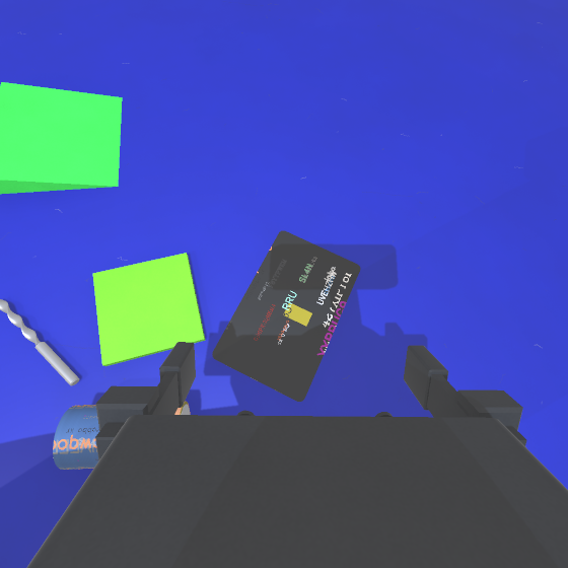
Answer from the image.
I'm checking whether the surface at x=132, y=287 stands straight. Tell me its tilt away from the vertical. ~90 degrees.
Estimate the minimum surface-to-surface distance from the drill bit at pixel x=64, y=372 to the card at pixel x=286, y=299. ~66 mm.
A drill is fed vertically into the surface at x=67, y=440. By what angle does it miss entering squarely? ~3 degrees.
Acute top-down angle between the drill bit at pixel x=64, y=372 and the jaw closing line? ~40 degrees.
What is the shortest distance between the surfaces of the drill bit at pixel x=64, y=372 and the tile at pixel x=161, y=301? ~13 mm.
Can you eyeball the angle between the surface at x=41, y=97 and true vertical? ~78 degrees.
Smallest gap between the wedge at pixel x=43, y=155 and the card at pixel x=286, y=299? ~103 mm.
